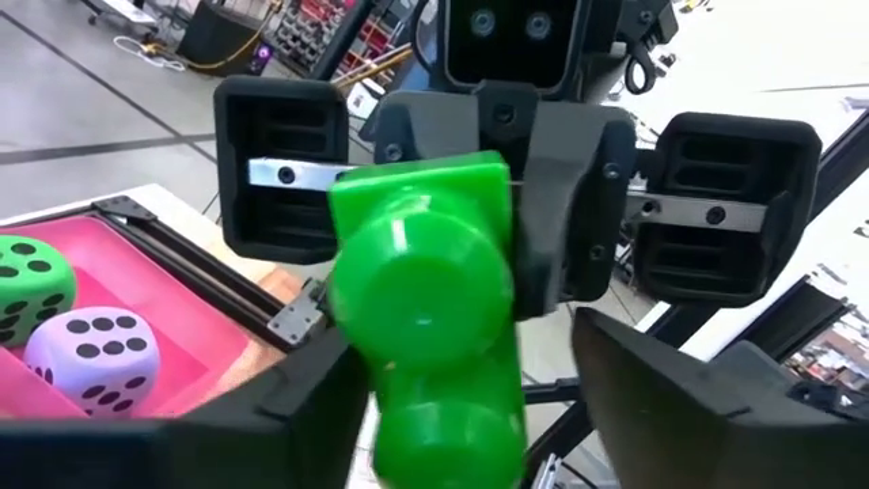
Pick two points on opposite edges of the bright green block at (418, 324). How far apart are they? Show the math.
Physical size ≈ 2.7 cm
Edge pixels: (343, 329), (511, 319)
Apparent size = √((511 − 343)² + (329 − 319)²) = 168 px
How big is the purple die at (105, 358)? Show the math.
Physical size ≈ 10.5 cm
Edge pixels: (54, 318), (149, 392)
Apparent size = √((149 − 54)² + (392 − 318)²) = 120 px
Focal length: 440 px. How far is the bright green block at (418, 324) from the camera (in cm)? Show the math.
Depth = focal length × physical size / apparent size = 440 × 2.7 / 168 = 7.1 cm
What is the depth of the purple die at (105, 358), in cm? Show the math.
Depth = focal length × physical size / apparent size = 440 × 10.5 / 120 = 38.5 cm
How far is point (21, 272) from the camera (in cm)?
39.5
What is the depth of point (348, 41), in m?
1.187
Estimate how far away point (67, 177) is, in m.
2.069
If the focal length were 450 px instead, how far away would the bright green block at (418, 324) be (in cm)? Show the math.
Depth = focal length × physical size / apparent size = 450 × 2.7 / 168 = 7.2 cm
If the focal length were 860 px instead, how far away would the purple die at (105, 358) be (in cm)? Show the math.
Depth = focal length × physical size / apparent size = 860 × 10.5 / 120 = 75.2 cm
